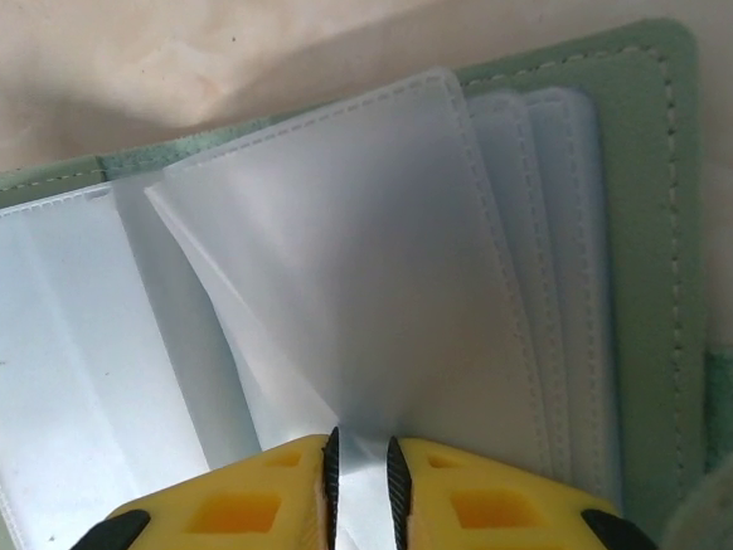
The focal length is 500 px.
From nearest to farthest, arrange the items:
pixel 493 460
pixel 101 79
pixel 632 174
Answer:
pixel 632 174
pixel 493 460
pixel 101 79

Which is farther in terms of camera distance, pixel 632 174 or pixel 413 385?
pixel 413 385

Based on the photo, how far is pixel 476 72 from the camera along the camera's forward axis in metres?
0.067

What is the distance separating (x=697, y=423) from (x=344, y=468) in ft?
0.195

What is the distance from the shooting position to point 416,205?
0.070 meters

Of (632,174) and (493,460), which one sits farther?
(493,460)

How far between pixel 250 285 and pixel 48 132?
74mm

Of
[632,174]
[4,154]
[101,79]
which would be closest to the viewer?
[632,174]

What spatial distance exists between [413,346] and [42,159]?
109 millimetres

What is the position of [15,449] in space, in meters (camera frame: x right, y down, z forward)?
(-0.076, 0.038, 0.105)

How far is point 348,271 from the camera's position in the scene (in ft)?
0.257

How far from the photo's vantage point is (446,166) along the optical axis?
0.217 ft

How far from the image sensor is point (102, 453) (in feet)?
0.345

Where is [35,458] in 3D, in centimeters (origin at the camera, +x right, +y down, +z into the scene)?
(-7.2, 4.0, 10.6)

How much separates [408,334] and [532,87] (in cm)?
3.9

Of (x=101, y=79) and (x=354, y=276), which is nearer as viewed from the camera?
(x=354, y=276)

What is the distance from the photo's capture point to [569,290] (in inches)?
2.61

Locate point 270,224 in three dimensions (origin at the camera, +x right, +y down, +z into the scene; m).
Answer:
(-0.016, -0.008, 0.082)

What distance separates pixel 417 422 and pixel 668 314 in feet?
0.136

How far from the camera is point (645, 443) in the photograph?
0.070 m

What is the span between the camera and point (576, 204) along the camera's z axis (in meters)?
0.062

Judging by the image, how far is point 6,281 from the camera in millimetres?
94

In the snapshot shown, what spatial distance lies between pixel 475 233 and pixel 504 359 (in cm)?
1.9
